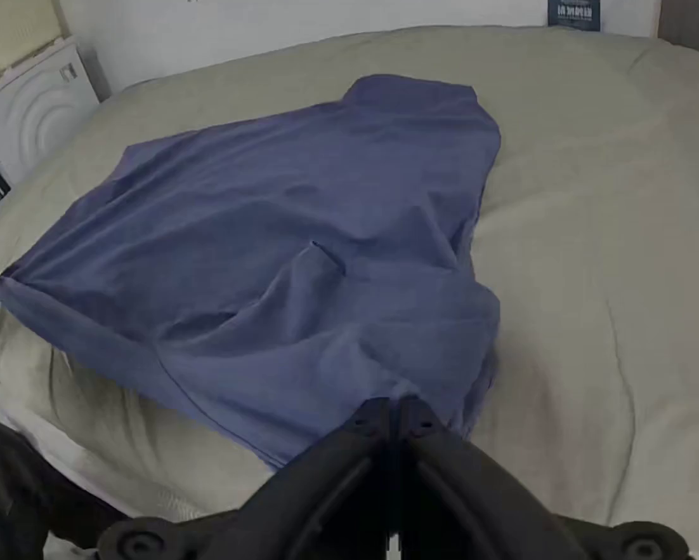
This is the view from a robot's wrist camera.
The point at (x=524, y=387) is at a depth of 0.210 m.
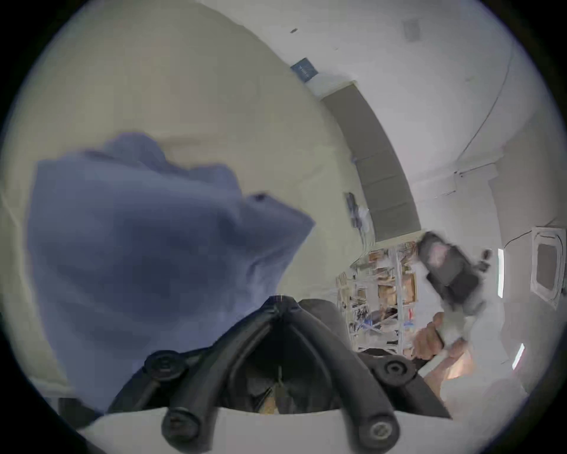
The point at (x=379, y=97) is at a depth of 1.082 m.
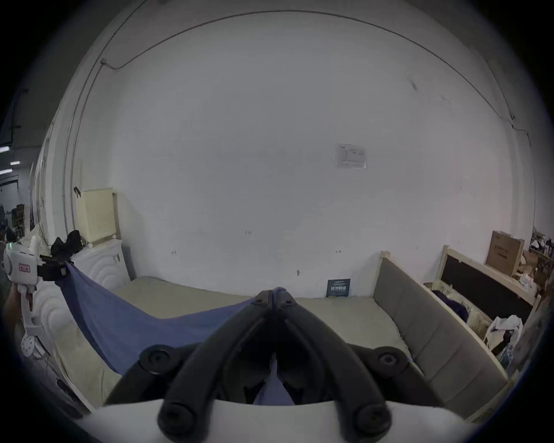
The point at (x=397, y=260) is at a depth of 1.020 m.
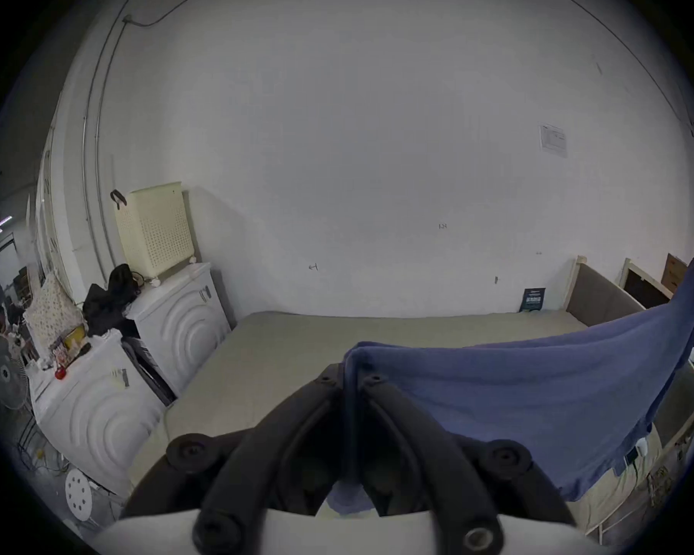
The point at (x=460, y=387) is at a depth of 0.147 m.
